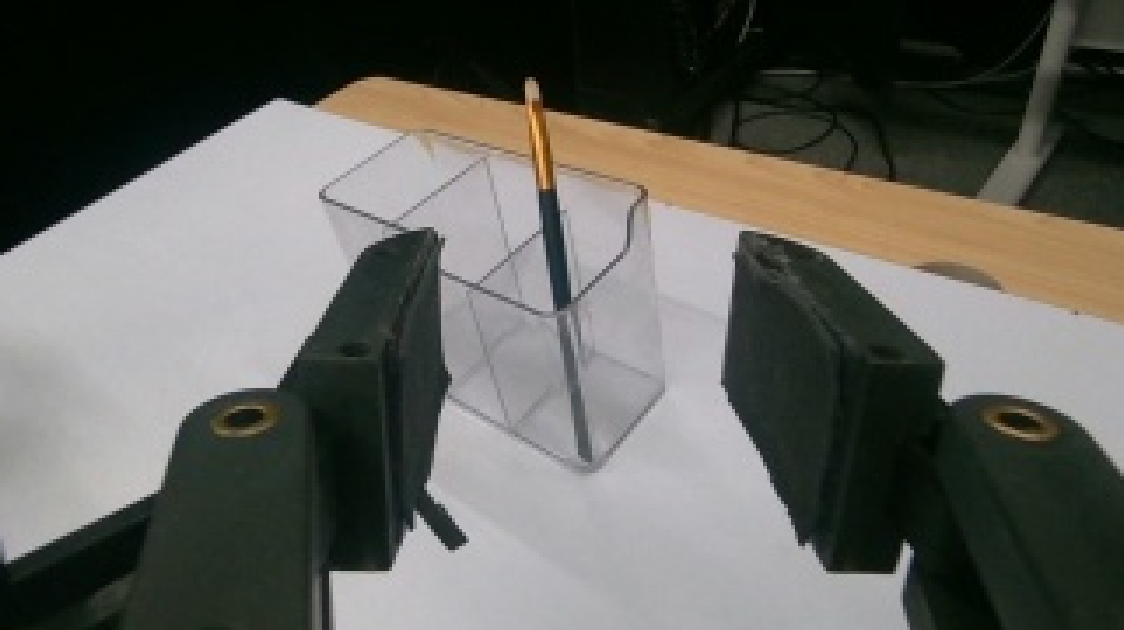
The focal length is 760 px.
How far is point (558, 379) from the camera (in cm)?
27.1
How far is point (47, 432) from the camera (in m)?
0.387
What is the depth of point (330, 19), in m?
1.343
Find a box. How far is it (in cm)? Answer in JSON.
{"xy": [558, 369], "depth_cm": 26.7}
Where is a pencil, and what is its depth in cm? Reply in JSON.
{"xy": [551, 229], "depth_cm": 29.3}
